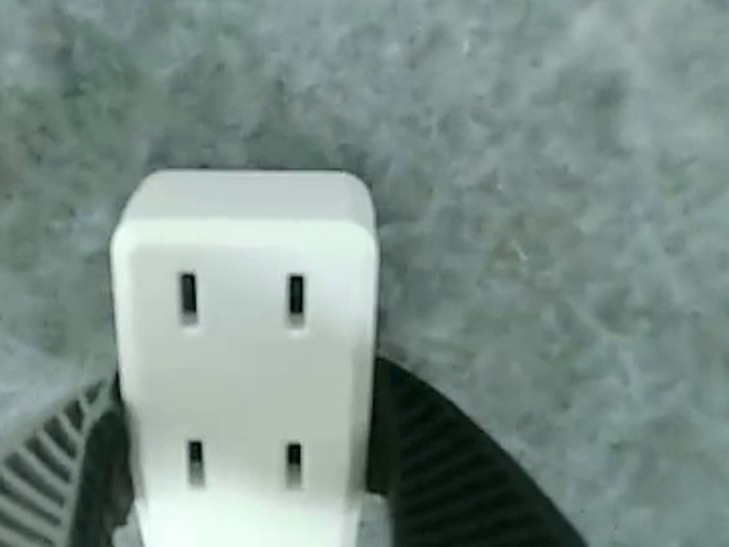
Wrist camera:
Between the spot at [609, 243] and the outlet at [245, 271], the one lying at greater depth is the spot at [609, 243].
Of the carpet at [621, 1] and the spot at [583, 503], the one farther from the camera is the spot at [583, 503].
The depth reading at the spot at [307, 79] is 115 millimetres.
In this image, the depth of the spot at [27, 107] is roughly 115 millimetres.
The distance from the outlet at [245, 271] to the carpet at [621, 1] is 56 millimetres.
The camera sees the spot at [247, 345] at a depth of 104 millimetres.
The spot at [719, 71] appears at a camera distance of 115 millimetres.
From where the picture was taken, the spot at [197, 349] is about 104 millimetres away.
